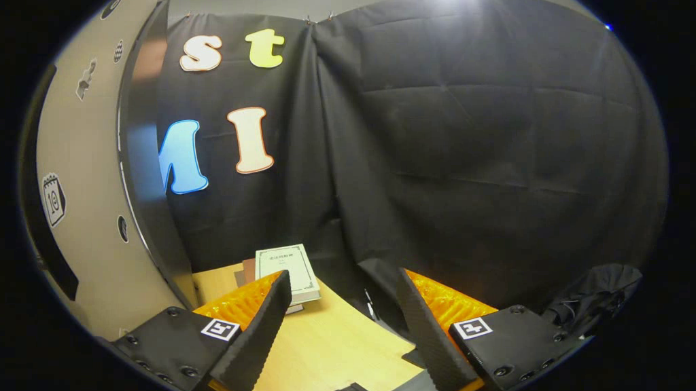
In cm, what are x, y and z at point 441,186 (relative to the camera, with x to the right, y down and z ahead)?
(31.6, -3.2, 68.3)

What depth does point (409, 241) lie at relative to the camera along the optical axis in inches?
31.27

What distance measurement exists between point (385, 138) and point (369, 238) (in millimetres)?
458

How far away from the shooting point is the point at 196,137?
25.96 inches

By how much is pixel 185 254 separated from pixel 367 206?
0.704 metres

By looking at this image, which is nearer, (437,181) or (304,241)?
(437,181)

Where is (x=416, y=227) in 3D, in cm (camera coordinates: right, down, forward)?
(25.3, 13.5, 76.9)

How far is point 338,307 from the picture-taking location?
1.770ft

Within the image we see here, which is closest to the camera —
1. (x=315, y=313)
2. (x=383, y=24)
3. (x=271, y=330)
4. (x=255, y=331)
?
(x=255, y=331)

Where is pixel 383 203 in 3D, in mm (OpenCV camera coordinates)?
(137, 35, 836)

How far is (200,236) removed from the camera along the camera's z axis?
717mm

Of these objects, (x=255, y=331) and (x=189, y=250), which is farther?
(x=189, y=250)

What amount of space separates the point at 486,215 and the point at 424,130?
385mm

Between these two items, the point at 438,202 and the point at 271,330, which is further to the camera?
the point at 438,202

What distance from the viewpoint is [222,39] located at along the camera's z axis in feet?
2.013

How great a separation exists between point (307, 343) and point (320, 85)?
111.6 centimetres

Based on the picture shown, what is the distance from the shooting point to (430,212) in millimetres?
721

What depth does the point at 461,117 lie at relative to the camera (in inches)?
22.91

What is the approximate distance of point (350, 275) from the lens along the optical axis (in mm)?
1077

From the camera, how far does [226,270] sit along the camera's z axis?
2.323ft

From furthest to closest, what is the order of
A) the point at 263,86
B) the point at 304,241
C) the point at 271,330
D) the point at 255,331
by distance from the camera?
the point at 304,241
the point at 263,86
the point at 271,330
the point at 255,331

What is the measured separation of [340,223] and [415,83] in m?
0.748

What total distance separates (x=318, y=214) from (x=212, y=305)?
3.025ft
